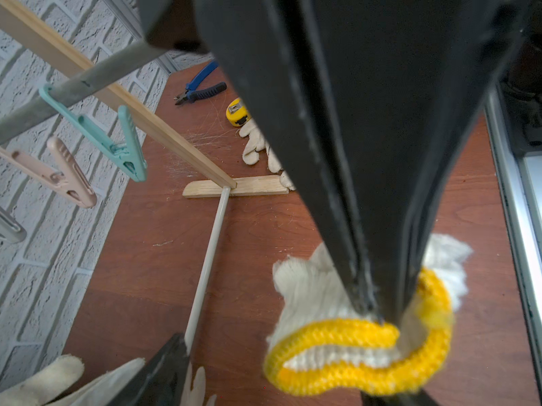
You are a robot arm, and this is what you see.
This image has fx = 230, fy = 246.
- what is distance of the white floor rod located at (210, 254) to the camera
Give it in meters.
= 0.374
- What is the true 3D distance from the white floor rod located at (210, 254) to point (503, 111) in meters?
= 0.458
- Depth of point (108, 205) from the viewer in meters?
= 0.567
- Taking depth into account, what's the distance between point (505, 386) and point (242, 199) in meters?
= 0.388
